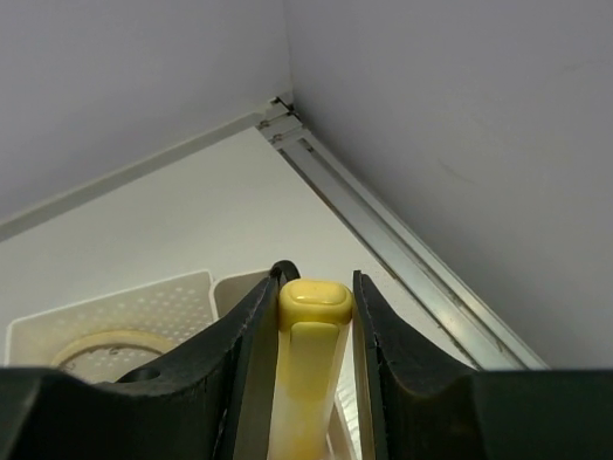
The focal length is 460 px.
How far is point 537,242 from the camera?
319mm

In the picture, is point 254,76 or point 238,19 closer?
point 238,19

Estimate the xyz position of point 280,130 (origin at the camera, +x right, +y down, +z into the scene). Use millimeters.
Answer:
(-30, -116, 544)

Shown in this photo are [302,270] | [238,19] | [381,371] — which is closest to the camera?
[381,371]

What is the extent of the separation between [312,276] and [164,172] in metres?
0.205

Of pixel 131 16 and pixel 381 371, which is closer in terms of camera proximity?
pixel 381 371

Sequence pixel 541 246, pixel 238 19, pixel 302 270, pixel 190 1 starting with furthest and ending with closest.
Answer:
pixel 238 19, pixel 190 1, pixel 302 270, pixel 541 246

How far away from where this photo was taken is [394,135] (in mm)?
414

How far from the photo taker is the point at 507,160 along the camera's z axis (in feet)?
1.010

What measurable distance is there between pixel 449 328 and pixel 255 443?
1.004 ft

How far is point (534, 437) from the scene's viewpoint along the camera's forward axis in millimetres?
30

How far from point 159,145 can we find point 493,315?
0.392m

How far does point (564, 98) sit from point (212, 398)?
0.259 metres

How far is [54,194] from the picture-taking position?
497 millimetres

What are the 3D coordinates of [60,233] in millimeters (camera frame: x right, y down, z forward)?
(-233, 3, 450)

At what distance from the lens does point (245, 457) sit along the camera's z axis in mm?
87

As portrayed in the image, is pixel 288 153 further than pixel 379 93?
Yes

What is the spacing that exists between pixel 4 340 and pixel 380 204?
35.1cm

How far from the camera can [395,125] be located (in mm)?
407

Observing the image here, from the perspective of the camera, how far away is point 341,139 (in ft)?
1.684

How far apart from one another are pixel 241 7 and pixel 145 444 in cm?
48.9

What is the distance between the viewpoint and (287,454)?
174 millimetres

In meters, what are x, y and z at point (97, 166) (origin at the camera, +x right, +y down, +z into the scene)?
(-0.222, -0.067, 0.503)
